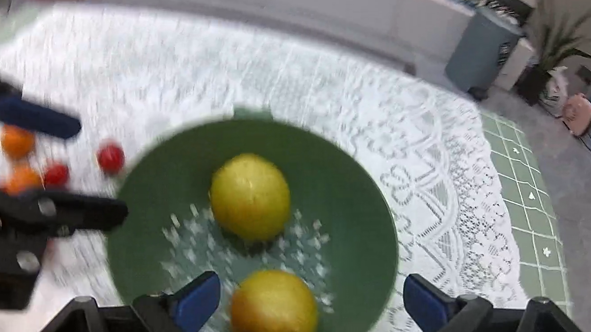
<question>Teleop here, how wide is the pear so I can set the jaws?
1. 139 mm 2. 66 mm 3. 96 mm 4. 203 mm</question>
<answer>2</answer>
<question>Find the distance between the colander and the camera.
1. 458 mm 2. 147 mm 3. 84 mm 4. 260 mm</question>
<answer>4</answer>
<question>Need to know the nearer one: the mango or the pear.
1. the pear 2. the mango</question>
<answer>2</answer>
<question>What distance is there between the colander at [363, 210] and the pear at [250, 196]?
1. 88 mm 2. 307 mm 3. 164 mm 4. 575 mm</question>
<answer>1</answer>
